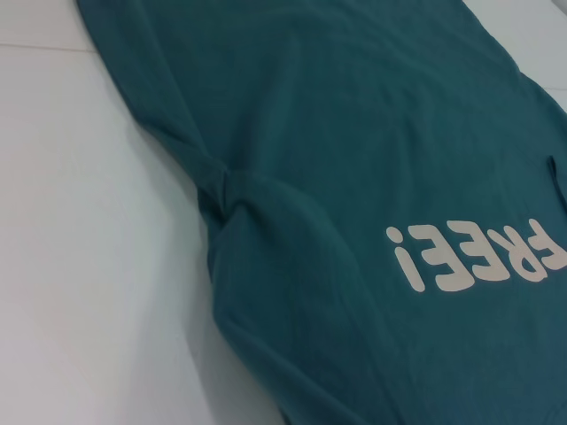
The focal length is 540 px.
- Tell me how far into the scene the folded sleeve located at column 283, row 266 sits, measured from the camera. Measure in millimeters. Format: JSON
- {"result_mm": 306}
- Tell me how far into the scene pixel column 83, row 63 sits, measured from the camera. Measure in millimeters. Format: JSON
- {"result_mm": 366}
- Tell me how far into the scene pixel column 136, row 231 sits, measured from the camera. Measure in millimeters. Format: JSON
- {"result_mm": 297}
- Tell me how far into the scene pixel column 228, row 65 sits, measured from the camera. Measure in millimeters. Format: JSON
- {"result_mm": 423}
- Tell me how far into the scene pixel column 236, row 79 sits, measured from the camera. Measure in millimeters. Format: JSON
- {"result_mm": 416}
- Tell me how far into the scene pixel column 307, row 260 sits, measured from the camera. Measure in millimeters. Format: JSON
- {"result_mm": 312}
